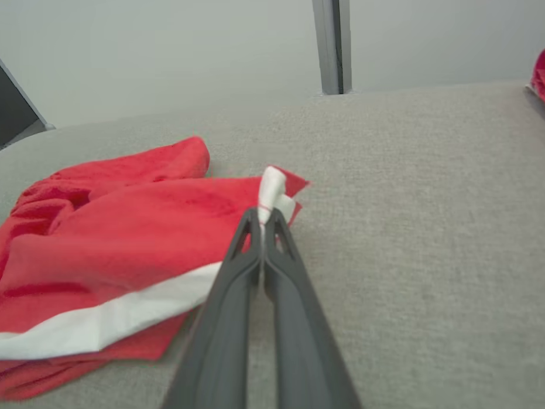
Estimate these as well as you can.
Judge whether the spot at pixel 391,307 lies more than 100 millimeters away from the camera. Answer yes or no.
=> yes
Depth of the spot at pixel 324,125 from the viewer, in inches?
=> Approximately 11.2 inches.
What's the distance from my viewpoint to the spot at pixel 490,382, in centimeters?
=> Roughly 11.1 centimeters.
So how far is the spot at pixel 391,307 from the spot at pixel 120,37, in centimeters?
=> About 82.2 centimeters, straight-line.
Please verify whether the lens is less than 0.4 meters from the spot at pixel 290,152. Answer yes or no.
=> yes
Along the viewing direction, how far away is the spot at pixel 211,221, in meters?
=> Its depth is about 0.152 meters.
